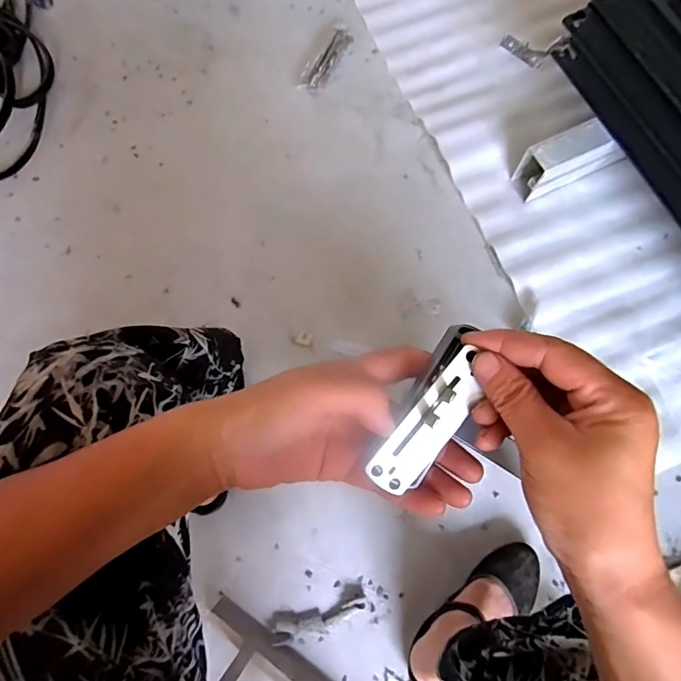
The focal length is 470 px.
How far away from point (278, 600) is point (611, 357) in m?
0.680

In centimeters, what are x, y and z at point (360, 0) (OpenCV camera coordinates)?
(4.6, -75.5, 105.2)

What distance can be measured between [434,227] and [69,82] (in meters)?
0.818

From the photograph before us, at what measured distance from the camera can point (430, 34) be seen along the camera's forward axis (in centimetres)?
104.4

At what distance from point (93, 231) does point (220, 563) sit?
0.647 m

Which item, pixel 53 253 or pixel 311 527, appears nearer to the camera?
pixel 311 527

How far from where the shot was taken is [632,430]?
0.210 meters

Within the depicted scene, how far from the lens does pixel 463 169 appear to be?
3.027 ft

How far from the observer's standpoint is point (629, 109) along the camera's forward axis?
803 mm

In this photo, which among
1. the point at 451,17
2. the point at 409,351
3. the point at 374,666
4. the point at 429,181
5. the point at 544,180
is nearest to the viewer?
the point at 409,351

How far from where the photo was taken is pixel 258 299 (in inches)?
34.11

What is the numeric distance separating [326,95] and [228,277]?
44.0cm

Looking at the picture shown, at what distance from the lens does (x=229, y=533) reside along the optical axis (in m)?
0.746

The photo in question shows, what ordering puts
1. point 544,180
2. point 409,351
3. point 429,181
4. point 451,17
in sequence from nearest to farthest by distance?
1. point 409,351
2. point 544,180
3. point 429,181
4. point 451,17

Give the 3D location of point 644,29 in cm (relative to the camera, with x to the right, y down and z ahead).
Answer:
(45.2, -46.3, 70.5)

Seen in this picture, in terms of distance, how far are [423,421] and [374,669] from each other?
619mm

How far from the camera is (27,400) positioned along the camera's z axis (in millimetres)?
293

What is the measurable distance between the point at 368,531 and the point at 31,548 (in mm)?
588

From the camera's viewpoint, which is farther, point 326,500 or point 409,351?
point 326,500

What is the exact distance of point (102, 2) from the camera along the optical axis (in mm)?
1049

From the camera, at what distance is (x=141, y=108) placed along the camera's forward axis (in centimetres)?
97.9

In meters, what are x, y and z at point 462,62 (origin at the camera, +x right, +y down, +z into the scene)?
(0.260, -0.591, 1.009)
